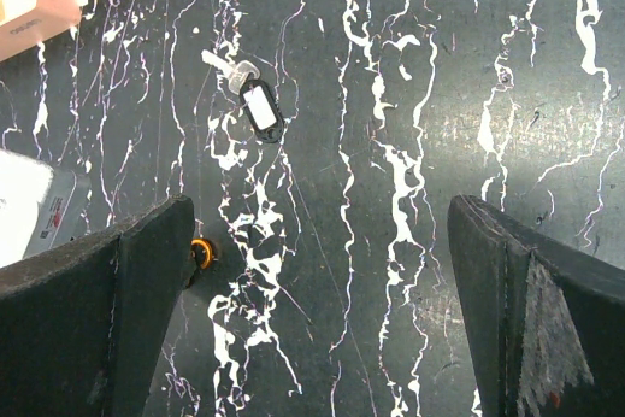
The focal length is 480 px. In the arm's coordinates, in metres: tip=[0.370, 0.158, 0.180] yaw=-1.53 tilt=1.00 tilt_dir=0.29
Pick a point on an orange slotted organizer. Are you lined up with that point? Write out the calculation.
Orange slotted organizer: pixel (11, 18)
Where the gripper would land, going straight down: (418, 192)
Offset right in the image ≈ -0.307 m
Offset up in the image ≈ 0.133 m
Image right, in the arm's axes = (cos(yaw), sin(yaw)) = (cos(-1.53), sin(-1.53)) = (0.041, -0.999)
Image up, in the arm's axes = (-sin(yaw), cos(yaw)) = (0.999, 0.041)
Move = offset right × image right + offset up × image up = -0.307 × (0.041, -0.999) + 0.133 × (0.999, 0.041) = (0.120, 0.312) m
New position = tip + move = (0.370, 0.158) + (0.120, 0.312) = (0.490, 0.470) m
Length of the move = √(0.120² + 0.312²) = 0.334 m
Lined up (within 0.02 m)? 0.334 ≥ 0.02, so no
